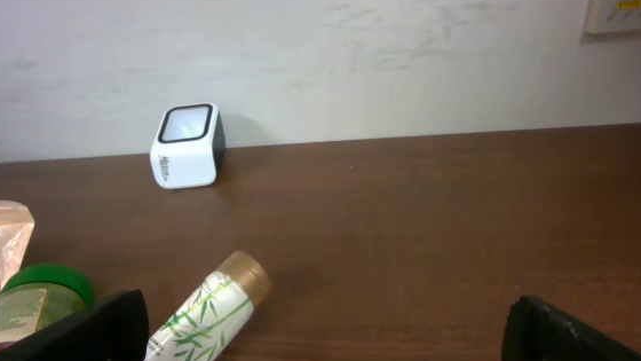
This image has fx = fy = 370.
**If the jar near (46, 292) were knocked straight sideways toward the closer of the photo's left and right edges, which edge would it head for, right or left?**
left

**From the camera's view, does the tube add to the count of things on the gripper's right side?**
no

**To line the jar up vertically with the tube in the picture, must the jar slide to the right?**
yes

